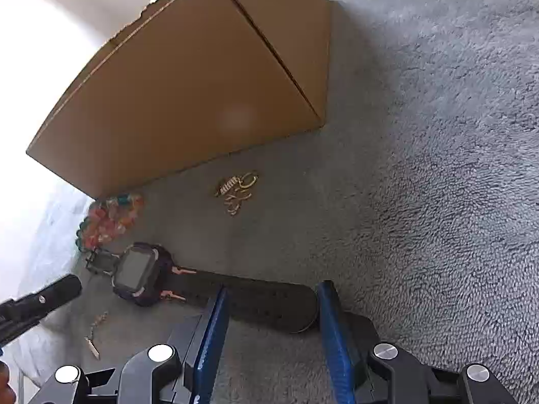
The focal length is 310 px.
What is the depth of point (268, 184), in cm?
18.6
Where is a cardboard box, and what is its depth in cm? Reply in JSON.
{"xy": [220, 68], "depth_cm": 14.9}
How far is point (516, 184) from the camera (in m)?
0.098
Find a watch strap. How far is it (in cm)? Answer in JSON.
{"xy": [286, 307], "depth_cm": 13.1}
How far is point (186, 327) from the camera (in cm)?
9.3
